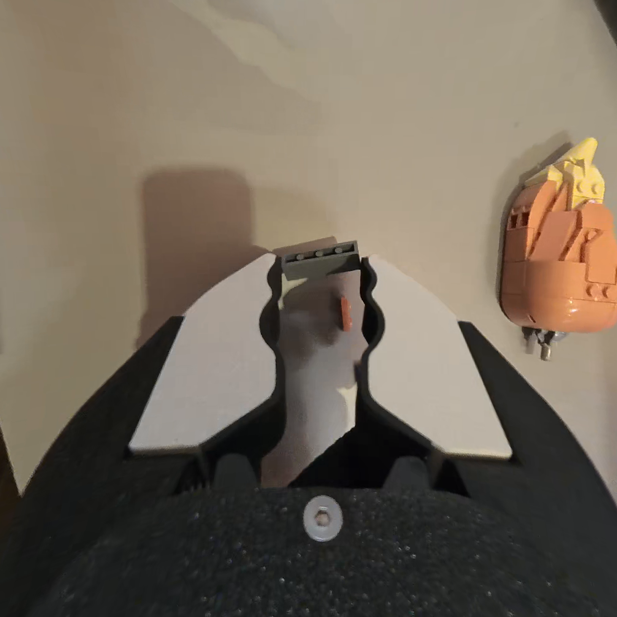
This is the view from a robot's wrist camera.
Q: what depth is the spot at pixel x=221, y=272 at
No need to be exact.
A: 0.16 m.
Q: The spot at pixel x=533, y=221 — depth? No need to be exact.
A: 0.16 m.
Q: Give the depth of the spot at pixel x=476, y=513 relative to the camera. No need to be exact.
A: 0.05 m.
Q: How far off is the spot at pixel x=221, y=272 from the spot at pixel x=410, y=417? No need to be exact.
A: 0.12 m.
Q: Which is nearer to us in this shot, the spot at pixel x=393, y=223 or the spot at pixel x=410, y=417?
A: The spot at pixel x=410, y=417.
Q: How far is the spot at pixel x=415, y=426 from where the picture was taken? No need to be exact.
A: 0.07 m.
